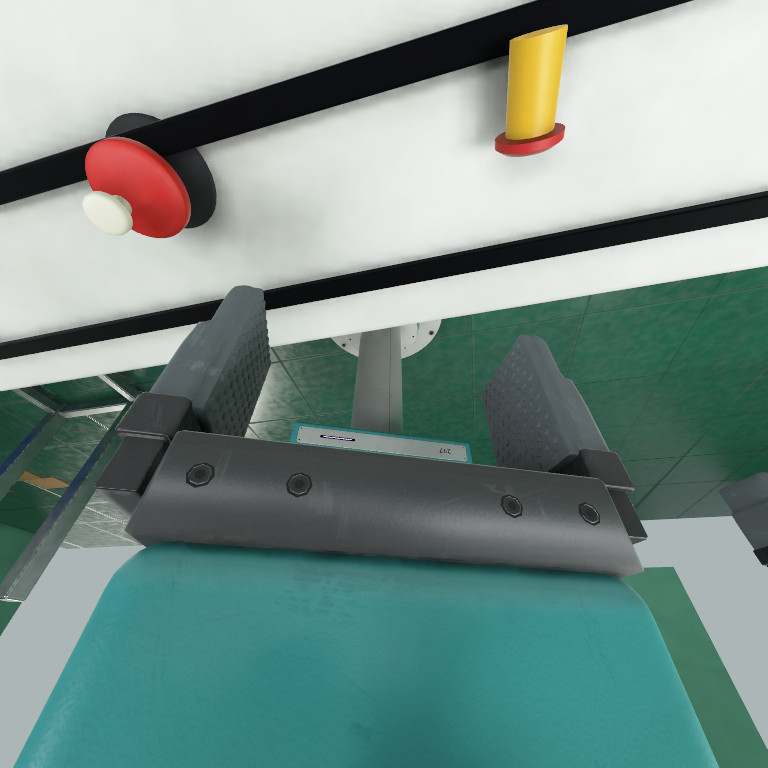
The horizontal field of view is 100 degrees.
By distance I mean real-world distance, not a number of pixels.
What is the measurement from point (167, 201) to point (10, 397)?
9.035 ft

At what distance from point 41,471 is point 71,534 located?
2081 mm

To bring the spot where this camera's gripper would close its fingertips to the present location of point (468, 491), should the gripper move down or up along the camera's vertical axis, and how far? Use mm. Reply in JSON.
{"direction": "down", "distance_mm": 36}

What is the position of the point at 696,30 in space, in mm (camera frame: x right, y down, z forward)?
(236, -267, 243)

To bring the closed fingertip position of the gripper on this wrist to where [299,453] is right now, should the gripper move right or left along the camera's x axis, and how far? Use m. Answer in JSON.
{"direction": "left", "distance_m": 0.019}

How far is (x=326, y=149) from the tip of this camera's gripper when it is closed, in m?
0.28

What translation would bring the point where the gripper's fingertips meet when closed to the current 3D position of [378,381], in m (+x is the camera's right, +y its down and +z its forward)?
(-0.020, 0.006, 0.941)

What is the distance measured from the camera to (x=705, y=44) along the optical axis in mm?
248

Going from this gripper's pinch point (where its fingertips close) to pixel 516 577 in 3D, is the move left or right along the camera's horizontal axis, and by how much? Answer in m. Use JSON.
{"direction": "right", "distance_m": 0.022}

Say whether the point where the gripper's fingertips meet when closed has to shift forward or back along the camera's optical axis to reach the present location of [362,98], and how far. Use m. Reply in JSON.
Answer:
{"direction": "forward", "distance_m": 0.145}

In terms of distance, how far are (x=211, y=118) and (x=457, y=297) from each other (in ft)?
1.00

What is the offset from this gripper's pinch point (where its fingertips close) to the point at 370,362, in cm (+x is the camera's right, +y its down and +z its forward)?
(-5.0, -6.2, 100.9)

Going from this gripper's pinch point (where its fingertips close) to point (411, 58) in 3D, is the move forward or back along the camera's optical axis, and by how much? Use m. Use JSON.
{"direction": "forward", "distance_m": 0.117}

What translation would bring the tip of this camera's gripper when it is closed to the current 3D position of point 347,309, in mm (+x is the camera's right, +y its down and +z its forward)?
(-51, -87, 307)

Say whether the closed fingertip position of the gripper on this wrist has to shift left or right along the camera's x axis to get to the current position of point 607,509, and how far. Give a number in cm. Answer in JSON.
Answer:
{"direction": "right", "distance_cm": 4.7}

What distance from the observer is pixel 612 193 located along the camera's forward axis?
326 millimetres

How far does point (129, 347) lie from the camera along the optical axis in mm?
499

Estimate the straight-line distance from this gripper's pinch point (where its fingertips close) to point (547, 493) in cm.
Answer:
7.9

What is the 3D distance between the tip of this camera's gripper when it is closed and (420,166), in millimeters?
270

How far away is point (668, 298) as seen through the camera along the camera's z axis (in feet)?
4.56
